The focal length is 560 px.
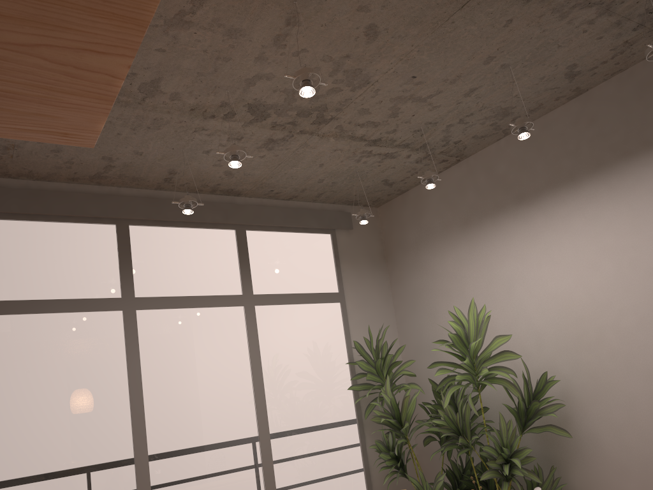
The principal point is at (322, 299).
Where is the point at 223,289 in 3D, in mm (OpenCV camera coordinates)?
(-845, -83, 4809)

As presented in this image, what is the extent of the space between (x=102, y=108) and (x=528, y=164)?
135 inches

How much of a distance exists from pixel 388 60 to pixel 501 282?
215 cm

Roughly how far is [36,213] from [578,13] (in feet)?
12.3

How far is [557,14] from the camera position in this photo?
3025 millimetres

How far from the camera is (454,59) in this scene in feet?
10.9

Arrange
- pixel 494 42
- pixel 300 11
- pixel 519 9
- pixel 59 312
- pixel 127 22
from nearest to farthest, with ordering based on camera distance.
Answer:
pixel 127 22 < pixel 300 11 < pixel 519 9 < pixel 494 42 < pixel 59 312

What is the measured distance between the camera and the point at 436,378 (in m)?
5.29

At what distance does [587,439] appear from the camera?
403 centimetres

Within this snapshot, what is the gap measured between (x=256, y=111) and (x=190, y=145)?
0.63m

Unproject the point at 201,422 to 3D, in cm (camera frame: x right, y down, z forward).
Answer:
(-96, 98, 447)

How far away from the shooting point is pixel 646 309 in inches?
144

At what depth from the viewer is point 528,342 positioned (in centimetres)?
443

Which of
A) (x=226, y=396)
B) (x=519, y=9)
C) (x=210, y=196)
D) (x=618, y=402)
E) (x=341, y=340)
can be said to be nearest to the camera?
(x=519, y=9)

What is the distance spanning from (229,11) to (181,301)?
2471mm

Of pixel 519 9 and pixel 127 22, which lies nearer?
pixel 127 22

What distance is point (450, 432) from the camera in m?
4.02

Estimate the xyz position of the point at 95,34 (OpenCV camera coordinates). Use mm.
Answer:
(-617, -720, 1531)

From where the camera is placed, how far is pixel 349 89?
11.5ft

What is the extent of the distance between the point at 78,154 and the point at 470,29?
2647mm

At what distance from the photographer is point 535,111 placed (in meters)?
4.17

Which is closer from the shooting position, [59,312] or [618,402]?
[618,402]

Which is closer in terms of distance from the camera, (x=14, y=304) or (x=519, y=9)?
(x=519, y=9)
